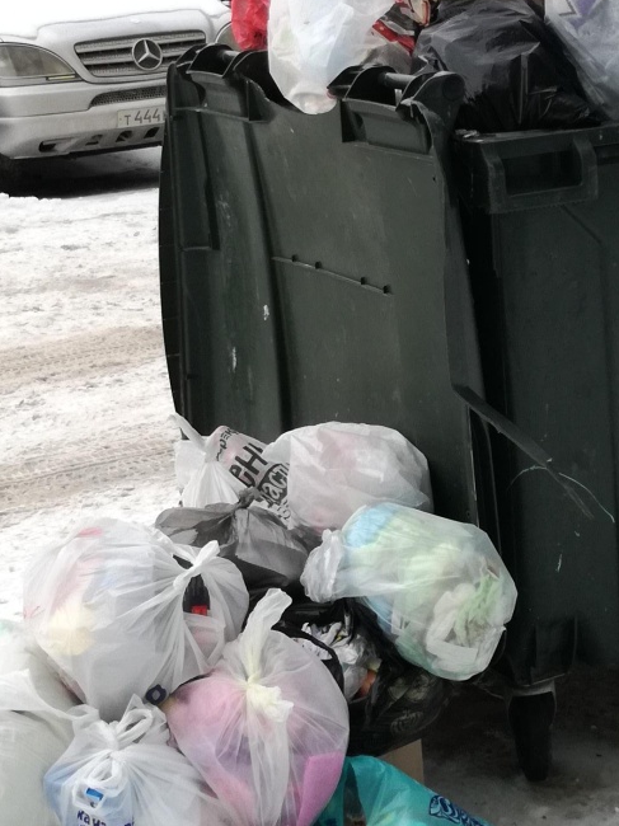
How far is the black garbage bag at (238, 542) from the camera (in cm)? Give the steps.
Edge pixels: (166, 509), (301, 590)
True size ≈ 27.6 cm
Size in pixels = √((301 - 166)² + (590 - 509)²) = 157 px
Focal length ≈ 1850 px
Distance = focal length · true size / size in pixels = 1850 · 27.6 / 157 = 325.2 cm
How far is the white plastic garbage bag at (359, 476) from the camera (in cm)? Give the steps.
Edge pixels: (284, 505), (429, 473)
True size ≈ 26.5 cm
Size in pixels = √((429 - 284)² + (505 - 473)²) = 148 px
Distance = focal length · true size / size in pixels = 1850 · 26.5 / 148 = 331.2 cm
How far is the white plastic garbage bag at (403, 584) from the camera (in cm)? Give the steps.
Edge pixels: (325, 532), (498, 644)
True size ≈ 34.7 cm
Size in pixels = √((498 - 325)² + (644 - 532)²) = 206 px
Distance = focal length · true size / size in pixels = 1850 · 34.7 / 206 = 311.6 cm
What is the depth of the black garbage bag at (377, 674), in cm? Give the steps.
Edge pixels: (284, 614), (421, 737)
True size ≈ 31.1 cm
Size in pixels = √((421 - 284)² + (737 - 614)²) = 184 px
Distance = focal length · true size / size in pixels = 1850 · 31.1 / 184 = 312.7 cm
